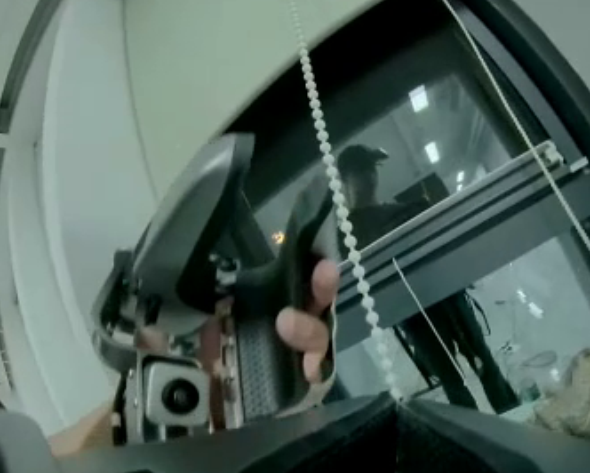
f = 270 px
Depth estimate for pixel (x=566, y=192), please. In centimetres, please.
It's 25.2 cm away.
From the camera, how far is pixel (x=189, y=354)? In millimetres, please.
Around 154 mm.
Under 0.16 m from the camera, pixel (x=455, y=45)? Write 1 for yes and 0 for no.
0
